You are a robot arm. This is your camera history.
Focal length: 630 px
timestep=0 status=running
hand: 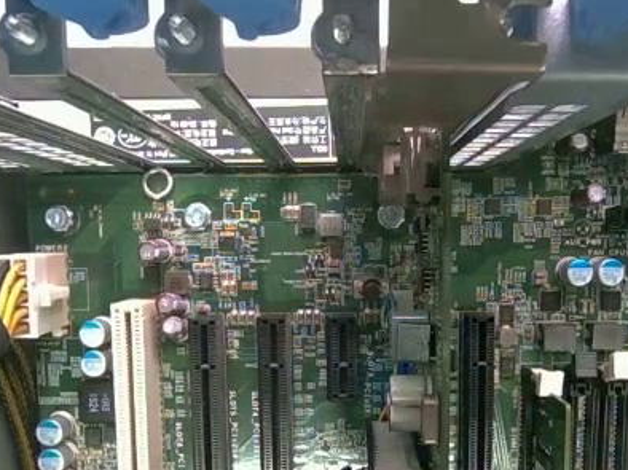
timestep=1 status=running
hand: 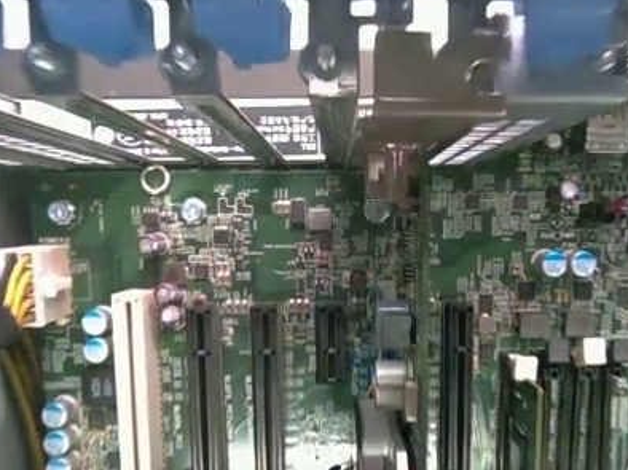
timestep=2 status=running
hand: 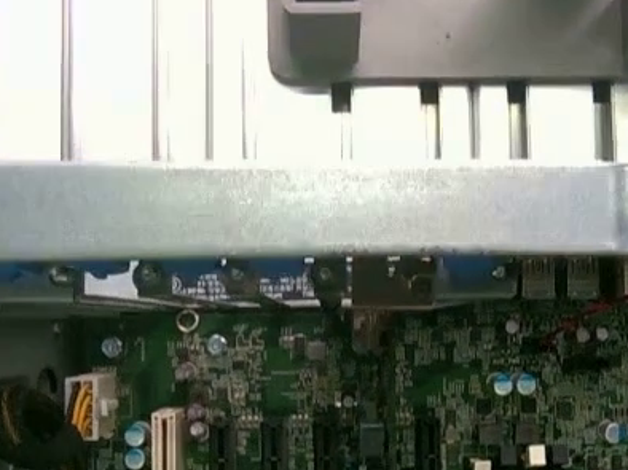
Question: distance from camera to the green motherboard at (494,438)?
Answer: 0.240 m

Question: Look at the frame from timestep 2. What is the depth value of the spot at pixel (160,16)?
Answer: 0.298 m

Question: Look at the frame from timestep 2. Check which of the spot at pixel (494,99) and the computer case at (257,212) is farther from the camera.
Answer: the spot at pixel (494,99)

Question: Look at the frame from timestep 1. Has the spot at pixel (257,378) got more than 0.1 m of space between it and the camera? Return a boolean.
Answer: true

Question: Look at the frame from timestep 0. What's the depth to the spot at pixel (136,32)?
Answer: 0.083 m

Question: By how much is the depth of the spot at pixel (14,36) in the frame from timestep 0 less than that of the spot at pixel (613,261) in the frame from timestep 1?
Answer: 0.113 m

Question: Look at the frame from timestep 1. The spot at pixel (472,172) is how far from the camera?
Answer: 0.201 m

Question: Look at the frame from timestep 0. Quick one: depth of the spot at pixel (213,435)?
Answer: 0.192 m

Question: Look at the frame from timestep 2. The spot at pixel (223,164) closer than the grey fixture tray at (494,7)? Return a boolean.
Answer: true

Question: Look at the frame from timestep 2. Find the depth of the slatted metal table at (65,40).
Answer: 0.297 m

